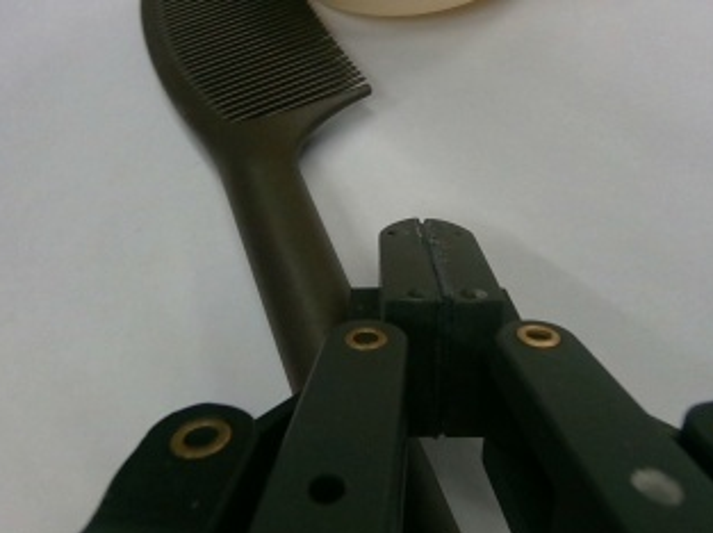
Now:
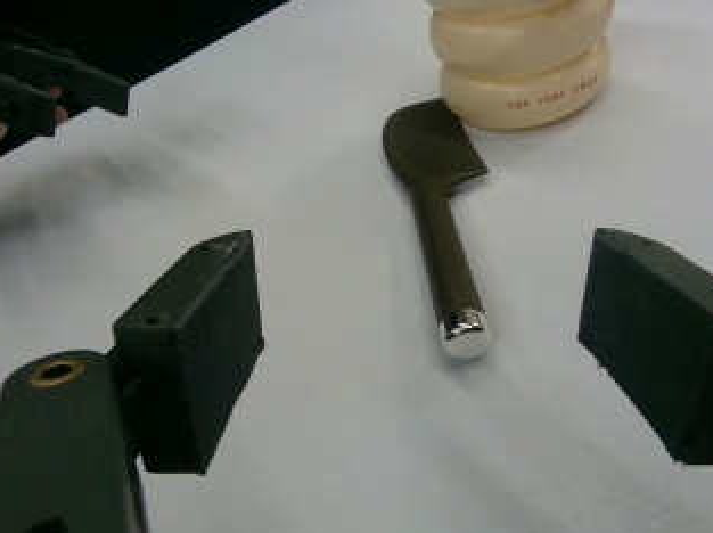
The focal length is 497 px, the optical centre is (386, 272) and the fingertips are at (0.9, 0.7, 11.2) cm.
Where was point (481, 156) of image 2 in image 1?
[357, 62]
